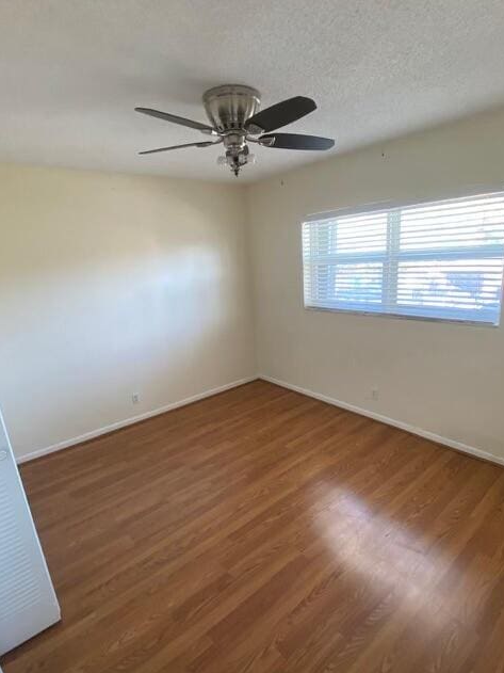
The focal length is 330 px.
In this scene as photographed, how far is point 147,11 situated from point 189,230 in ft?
8.04

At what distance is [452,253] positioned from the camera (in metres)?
2.35

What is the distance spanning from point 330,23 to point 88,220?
2.43 m

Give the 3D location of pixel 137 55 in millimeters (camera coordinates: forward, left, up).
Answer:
(1338, 434, 1071)

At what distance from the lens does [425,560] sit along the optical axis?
1645 mm

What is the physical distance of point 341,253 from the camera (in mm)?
3107

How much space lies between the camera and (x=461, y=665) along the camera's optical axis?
1.20m

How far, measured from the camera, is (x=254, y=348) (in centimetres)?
430

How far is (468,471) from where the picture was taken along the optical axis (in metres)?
2.25

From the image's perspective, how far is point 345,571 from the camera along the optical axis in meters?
1.63

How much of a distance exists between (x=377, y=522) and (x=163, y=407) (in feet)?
7.93

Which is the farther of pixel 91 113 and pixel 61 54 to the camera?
pixel 91 113

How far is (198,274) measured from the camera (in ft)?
12.0

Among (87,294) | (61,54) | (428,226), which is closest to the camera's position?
(61,54)

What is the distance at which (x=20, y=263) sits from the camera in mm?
2696

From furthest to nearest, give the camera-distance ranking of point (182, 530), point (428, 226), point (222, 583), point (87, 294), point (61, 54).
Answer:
1. point (87, 294)
2. point (428, 226)
3. point (182, 530)
4. point (222, 583)
5. point (61, 54)

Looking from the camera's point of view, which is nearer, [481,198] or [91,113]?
[91,113]

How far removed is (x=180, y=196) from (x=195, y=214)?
22cm

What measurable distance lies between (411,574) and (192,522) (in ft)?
4.16

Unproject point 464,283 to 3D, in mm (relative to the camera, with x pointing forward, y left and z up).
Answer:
(2311, -1519, 374)

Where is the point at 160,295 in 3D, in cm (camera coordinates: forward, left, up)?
(343, 93, 40)

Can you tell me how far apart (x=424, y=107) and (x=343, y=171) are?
994 millimetres

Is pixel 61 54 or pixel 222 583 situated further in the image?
pixel 222 583
